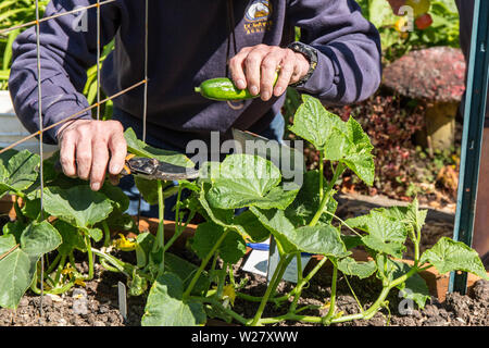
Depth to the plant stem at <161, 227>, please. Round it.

About 136 cm

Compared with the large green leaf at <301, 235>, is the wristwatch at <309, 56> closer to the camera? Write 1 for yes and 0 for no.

0

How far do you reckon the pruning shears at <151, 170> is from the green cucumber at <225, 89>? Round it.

About 15 cm

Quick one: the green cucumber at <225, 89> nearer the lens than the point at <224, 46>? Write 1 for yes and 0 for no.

1

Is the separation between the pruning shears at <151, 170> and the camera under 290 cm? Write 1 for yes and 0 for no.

1

